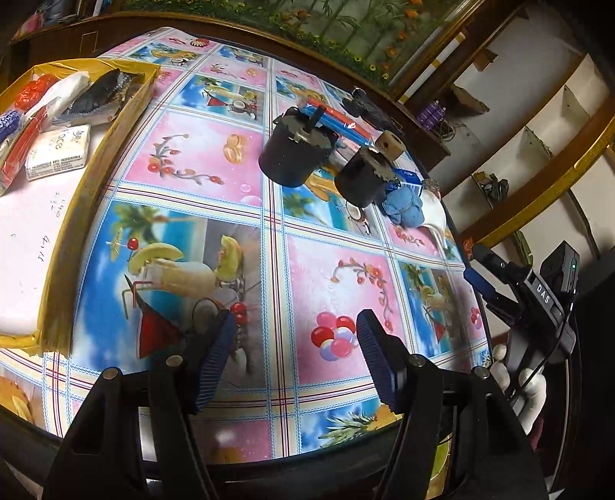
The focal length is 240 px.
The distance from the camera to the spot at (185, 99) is 23.7 centimeters.
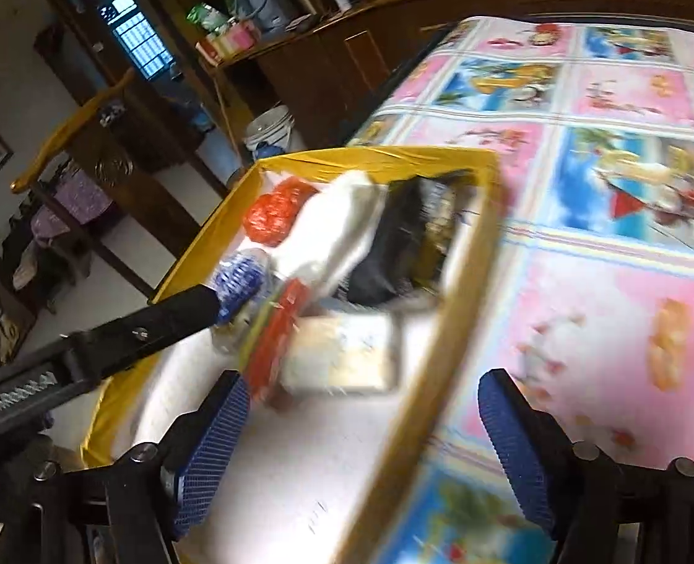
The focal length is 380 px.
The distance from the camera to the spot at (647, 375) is 11.9 centimeters.
